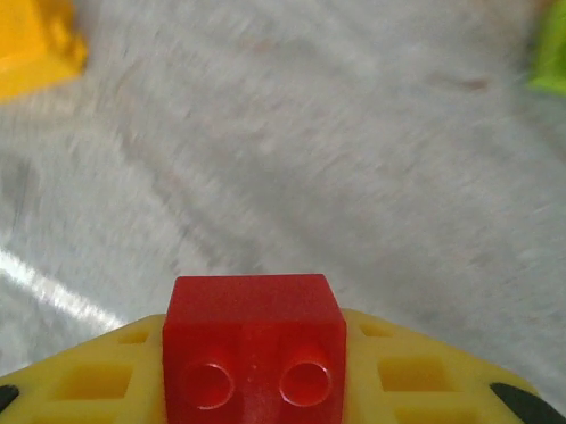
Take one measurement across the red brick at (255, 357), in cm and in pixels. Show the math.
True span ≈ 2.9 cm
Opposite edges: (163, 357), (345, 357)
Span in pixels = 345 − 163 = 182 px
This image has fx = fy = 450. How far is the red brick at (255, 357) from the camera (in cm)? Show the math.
Distance from the camera = focal length × true span ÷ span in pixels = 450 × 2.9 ÷ 182 = 7.2 cm
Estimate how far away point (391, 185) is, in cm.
16.8
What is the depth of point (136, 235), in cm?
16.7
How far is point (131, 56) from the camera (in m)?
0.170
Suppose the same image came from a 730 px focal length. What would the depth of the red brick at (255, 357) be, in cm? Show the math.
Distance from the camera = focal length × true span ÷ span in pixels = 730 × 2.9 ÷ 182 = 11.6 cm
